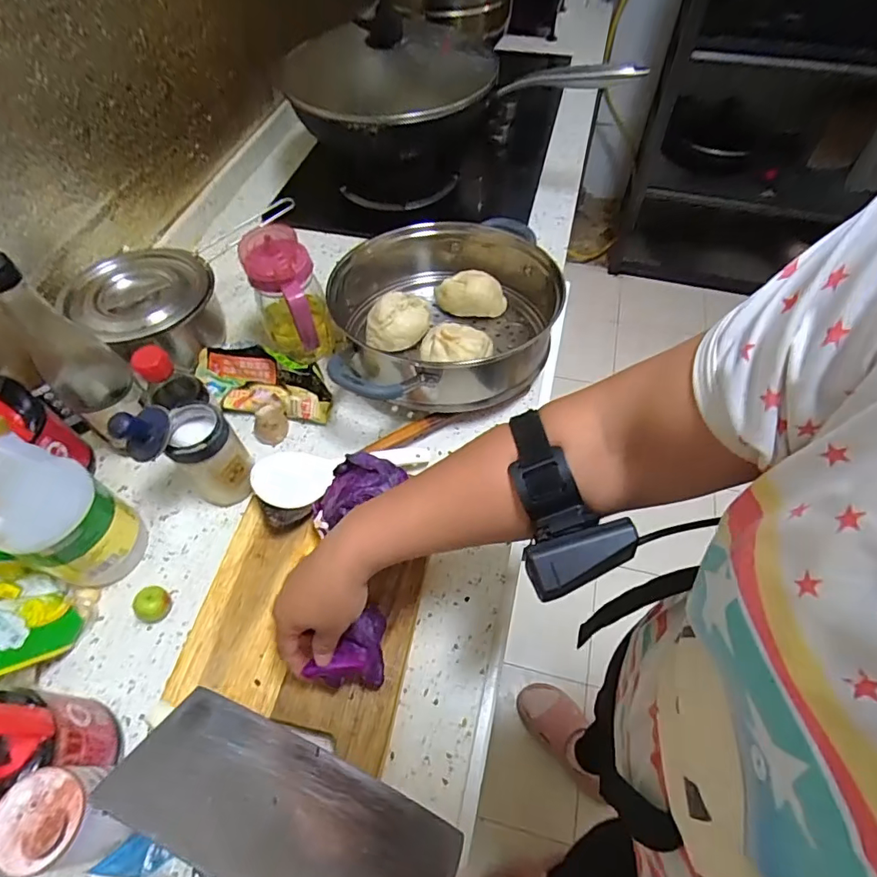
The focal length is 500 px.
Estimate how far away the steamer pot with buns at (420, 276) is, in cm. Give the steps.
Opposite edges: (325, 299), (566, 299)
Actual size ≈ 31.2 cm
Size in pixels = 566 - 325 = 241 px
Distance from the camera = focal length · actual size / size in pixels = 500 · 31.2 / 241 = 64.7 cm
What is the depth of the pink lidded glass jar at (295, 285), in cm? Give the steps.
Opposite edges: (263, 227), (313, 362)
Actual size ≈ 17.8 cm
Size in pixels = √((313 - 263)² + (362 - 227)²) = 144 px
Distance from the camera = focal length · actual size / size in pixels = 500 · 17.8 / 144 = 61.8 cm
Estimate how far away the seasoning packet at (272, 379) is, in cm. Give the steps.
Opposite edges: (195, 371), (330, 391)
Actual size ≈ 17.1 cm
Size in pixels = √((330 - 195)² + (391 - 371)²) = 136 px
Distance from the camera = focal length · actual size / size in pixels = 500 · 17.1 / 136 = 62.9 cm
